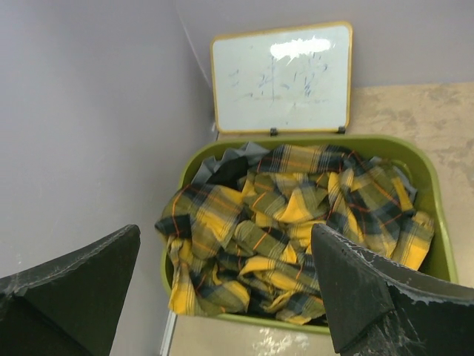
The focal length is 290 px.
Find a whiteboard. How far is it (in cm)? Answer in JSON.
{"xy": [282, 79], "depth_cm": 61.9}
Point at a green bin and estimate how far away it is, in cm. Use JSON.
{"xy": [438, 265], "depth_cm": 35.4}
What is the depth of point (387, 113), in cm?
63.9
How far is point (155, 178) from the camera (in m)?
0.540
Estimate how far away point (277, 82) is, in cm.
62.5
